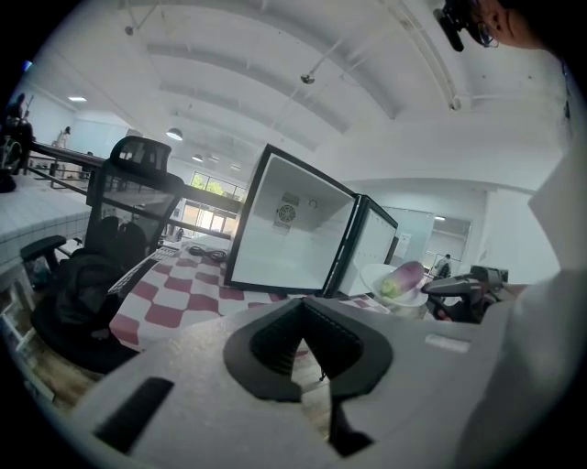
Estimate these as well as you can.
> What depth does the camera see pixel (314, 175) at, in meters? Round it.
0.47 m.
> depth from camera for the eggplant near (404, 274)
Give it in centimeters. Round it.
20 cm.
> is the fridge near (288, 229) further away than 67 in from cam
Nope.
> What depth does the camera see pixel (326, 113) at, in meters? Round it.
2.69 m.
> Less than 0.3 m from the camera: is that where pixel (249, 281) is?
Nope.
